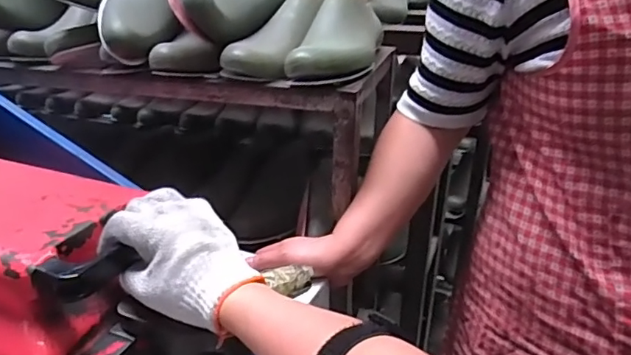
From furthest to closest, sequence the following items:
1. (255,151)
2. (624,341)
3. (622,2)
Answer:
(255,151)
(624,341)
(622,2)

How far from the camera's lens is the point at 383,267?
3.447 feet

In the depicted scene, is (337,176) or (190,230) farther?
(337,176)

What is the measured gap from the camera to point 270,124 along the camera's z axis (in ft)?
3.412

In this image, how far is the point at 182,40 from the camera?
0.673 meters

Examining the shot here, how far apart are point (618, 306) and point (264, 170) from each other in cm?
53.6

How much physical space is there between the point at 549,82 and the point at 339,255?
11.25 inches

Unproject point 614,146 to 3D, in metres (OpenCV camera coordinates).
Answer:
(0.293, -0.028, 0.549)

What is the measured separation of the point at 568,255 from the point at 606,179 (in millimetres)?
91

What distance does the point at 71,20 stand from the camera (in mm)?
826

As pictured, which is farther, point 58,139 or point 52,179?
point 58,139

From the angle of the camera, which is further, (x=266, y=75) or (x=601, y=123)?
(x=266, y=75)

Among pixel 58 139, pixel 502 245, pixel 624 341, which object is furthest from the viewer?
pixel 58 139

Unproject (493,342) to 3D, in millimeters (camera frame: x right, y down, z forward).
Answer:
(227, 213, 684)

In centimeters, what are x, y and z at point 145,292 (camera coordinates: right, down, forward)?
(-14.2, 9.6, 42.9)

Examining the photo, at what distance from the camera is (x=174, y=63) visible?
26.37 inches

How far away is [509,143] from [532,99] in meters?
0.071

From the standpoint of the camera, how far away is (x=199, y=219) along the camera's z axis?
18.37 inches

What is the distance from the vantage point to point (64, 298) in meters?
0.416

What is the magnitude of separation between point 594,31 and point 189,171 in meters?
0.619

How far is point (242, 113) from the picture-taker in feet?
3.547

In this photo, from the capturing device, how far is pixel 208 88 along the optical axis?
2.231 feet

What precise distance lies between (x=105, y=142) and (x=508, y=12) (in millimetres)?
731
